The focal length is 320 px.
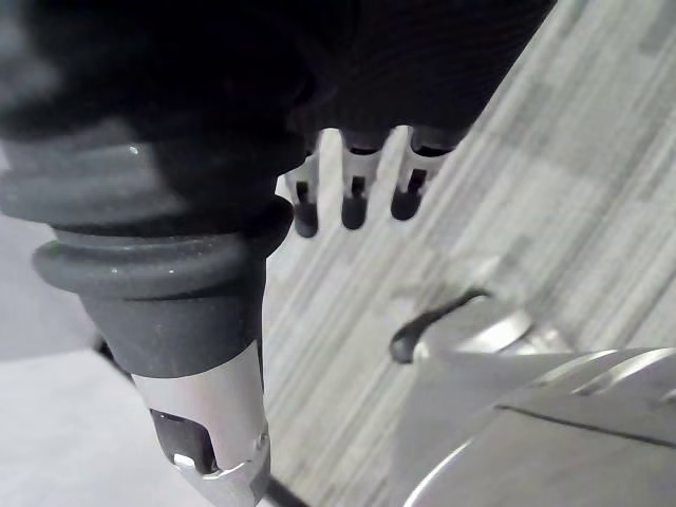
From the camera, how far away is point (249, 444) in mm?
82

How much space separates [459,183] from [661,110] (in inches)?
11.26

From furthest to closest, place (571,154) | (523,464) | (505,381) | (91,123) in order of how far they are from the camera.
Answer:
(571,154) → (505,381) → (523,464) → (91,123)

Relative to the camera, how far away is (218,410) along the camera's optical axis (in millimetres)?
71

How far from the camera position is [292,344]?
583 mm

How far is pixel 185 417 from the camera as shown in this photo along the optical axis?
0.069 meters

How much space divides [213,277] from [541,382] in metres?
0.176

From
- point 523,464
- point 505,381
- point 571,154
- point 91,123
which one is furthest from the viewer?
point 571,154

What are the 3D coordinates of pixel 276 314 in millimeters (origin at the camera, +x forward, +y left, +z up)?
(594, 99, -89)

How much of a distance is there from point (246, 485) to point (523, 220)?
523 millimetres

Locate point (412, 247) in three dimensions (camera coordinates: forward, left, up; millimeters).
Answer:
(525, -137, 30)

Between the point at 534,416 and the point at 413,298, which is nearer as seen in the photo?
the point at 534,416

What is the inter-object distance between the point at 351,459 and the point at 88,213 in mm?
604

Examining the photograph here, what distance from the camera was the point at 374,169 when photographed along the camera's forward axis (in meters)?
0.152

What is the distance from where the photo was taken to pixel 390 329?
530 millimetres

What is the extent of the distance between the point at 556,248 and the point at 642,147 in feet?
0.600

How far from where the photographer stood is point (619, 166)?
45.3 cm

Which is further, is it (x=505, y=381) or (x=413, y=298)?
(x=413, y=298)

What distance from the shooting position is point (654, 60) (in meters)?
0.444

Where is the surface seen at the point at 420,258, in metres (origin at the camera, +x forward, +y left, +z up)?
(0.520, -0.149, 0.013)

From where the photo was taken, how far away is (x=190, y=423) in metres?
0.070

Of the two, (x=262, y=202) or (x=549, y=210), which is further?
(x=549, y=210)

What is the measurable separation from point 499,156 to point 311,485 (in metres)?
0.632
